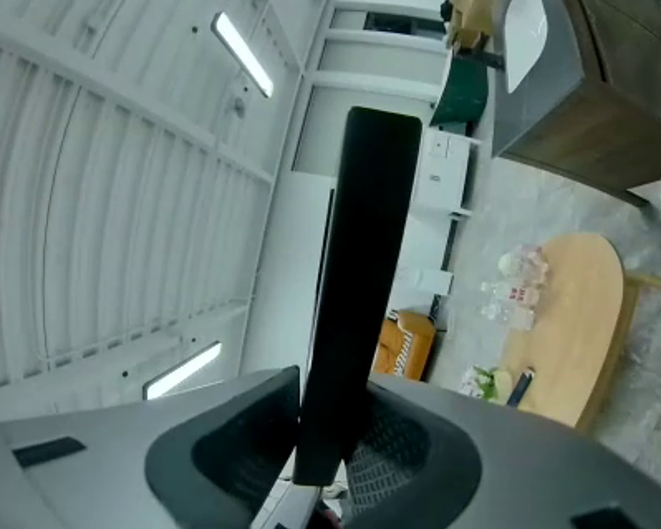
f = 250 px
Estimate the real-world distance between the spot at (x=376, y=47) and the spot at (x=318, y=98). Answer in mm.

Straight line: 1430 millimetres.

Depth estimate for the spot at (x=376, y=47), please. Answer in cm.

Close to 336.2 centimetres.

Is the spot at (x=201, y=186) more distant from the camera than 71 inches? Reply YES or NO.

YES.

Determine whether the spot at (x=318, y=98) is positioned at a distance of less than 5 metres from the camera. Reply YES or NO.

YES.

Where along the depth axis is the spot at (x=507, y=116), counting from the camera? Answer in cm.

Depth: 65.2 centimetres.

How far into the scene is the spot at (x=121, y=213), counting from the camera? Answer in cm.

Around 152.3 centimetres.

